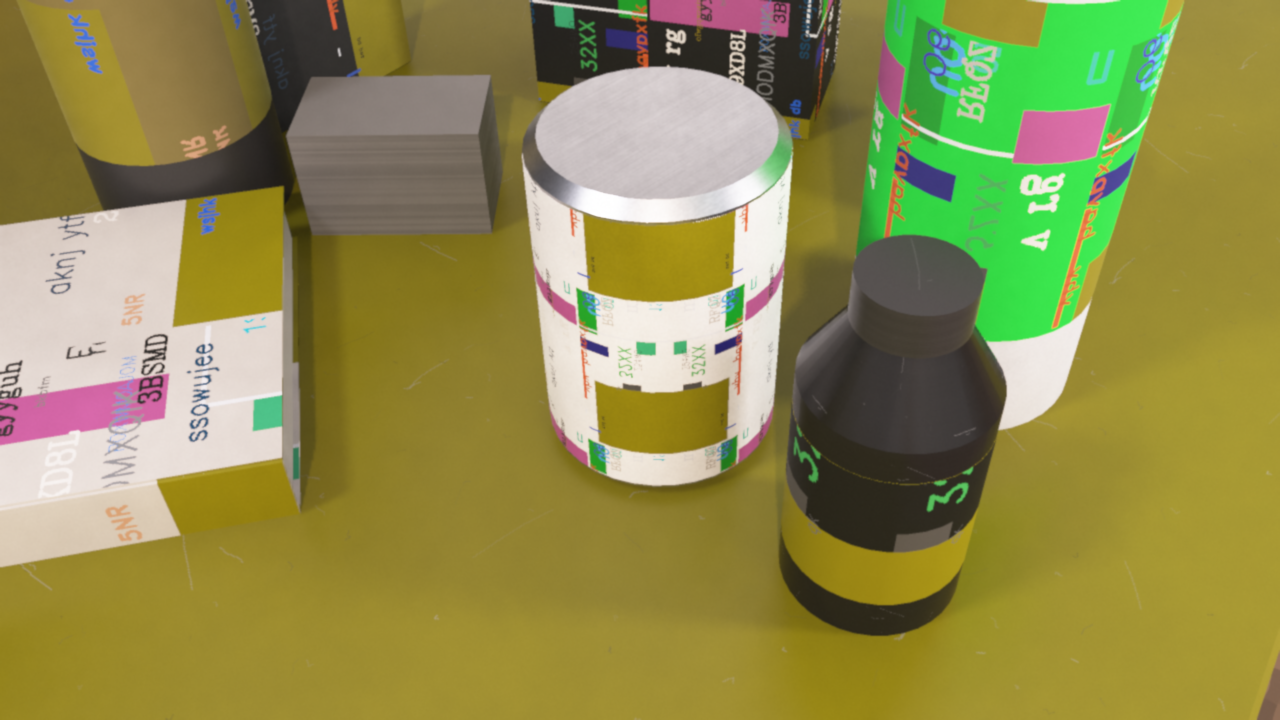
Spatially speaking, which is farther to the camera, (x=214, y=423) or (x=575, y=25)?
(x=575, y=25)

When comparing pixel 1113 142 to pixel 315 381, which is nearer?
pixel 1113 142

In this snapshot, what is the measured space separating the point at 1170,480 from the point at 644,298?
182mm

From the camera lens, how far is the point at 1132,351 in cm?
41.4

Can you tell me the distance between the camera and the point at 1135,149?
0.332 m

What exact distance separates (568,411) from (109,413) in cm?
14.3

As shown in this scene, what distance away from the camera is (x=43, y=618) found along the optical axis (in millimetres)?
344

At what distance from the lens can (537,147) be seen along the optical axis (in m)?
0.318

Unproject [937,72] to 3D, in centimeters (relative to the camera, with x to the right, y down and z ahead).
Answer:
(7.8, -7.6, 31.3)

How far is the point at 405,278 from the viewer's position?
1.487ft

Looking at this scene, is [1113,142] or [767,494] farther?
[767,494]

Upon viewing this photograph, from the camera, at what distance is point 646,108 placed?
33.1 cm

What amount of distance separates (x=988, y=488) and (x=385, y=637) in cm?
18.8

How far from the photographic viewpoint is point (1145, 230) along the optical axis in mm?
464

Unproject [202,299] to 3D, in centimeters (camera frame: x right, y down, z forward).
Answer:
(-15.0, -2.1, 40.8)

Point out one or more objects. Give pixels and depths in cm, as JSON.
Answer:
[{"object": "bottle", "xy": [890, 441], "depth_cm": 28.1}]

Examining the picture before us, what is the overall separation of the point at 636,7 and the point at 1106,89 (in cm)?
24.0

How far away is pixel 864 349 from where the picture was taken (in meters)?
0.281
